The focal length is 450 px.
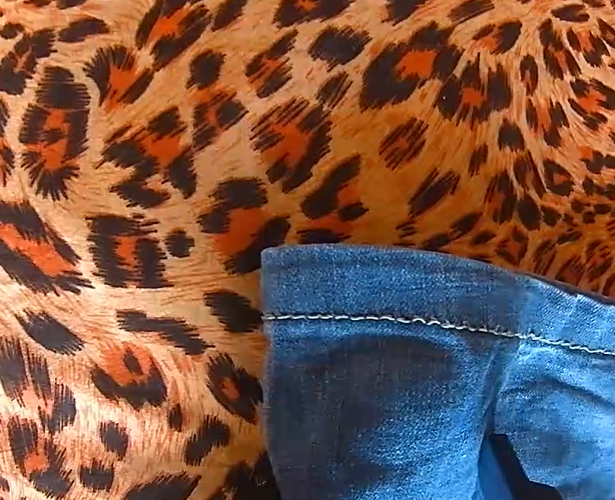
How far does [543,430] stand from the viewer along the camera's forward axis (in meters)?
0.11

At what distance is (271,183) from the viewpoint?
0.12 m

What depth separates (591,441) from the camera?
0.379 feet

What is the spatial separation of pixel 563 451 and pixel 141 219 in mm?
139

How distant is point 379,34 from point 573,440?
0.451 feet

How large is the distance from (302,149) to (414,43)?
0.05m

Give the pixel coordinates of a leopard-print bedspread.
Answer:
(244, 86)

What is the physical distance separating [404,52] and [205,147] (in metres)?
0.06

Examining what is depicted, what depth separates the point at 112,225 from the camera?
108 mm

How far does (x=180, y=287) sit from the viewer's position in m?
0.11

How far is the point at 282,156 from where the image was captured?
4.62 inches

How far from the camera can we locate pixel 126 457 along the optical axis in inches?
4.46

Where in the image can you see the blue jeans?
[391, 416]

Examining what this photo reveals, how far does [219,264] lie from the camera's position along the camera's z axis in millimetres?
115

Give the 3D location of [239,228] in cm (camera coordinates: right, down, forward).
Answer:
(-1.8, -0.6, 11.6)

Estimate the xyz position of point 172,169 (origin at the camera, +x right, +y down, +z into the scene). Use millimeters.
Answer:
(-35, -21, 111)
